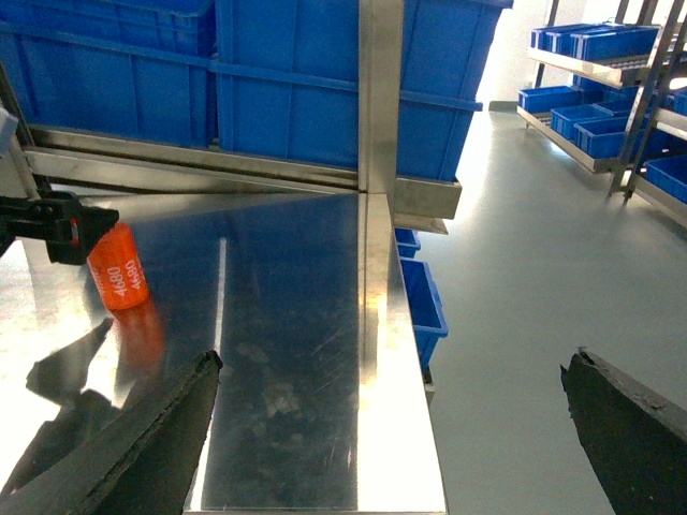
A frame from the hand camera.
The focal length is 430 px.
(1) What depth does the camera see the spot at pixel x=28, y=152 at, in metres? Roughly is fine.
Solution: 0.73 m
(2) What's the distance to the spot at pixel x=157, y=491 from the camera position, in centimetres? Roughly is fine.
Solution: 8 cm
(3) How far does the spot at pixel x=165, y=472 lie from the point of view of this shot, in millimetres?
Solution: 81 mm
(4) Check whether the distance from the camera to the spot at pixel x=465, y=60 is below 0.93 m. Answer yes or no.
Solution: yes
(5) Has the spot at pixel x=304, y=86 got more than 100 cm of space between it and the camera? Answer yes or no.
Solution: no
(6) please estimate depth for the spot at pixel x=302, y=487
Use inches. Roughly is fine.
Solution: 12 in
